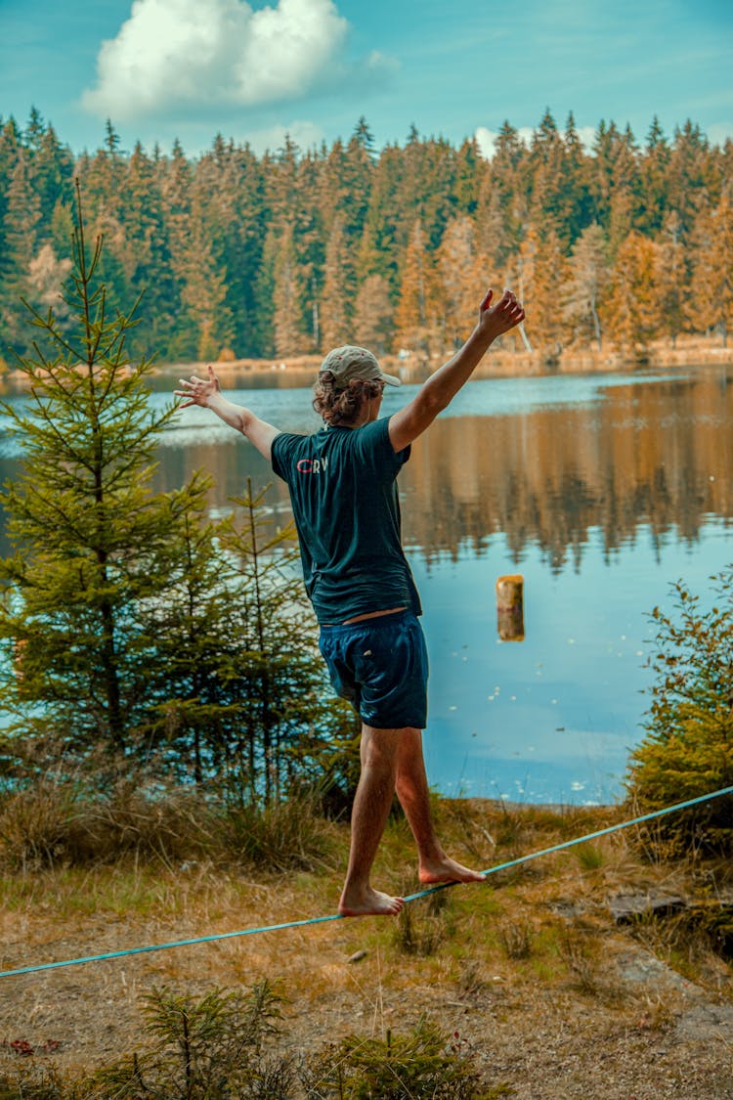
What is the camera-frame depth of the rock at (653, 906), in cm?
484.4
